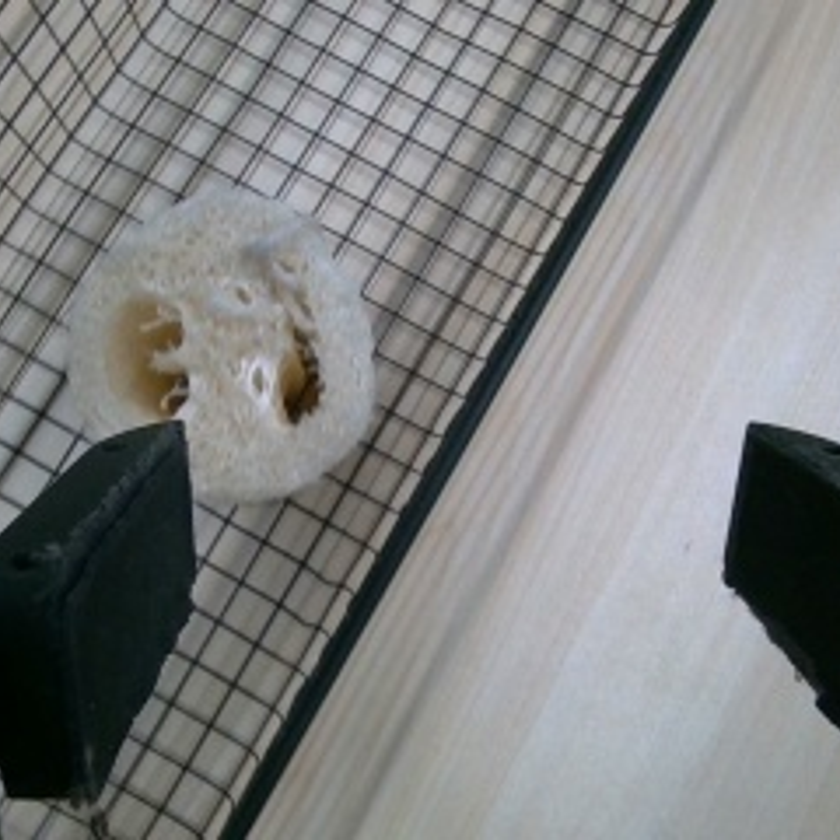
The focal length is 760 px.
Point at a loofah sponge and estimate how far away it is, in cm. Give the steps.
Position in the image: (222, 341)
Opposite edges: (95, 268), (366, 421)
Size in the image = √((366 - 95)² + (421 - 268)²) = 311 px
True size ≈ 6.0 cm
Depth = focal length × true size / size in the image = 760 × 6.0 / 311 = 14.7 cm
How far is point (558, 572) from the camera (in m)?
0.223
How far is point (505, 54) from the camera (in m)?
0.244
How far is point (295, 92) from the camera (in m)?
0.239
